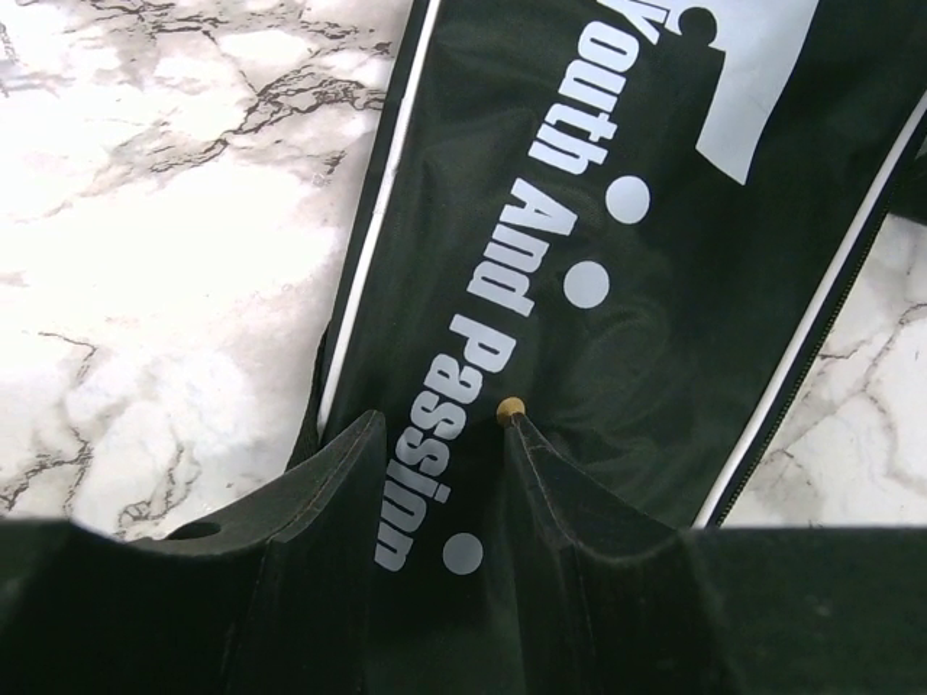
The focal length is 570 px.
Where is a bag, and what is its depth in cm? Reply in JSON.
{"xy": [623, 210], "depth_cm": 15.6}
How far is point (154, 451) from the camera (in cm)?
15.8
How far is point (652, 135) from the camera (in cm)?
15.4
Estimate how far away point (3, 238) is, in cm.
14.5
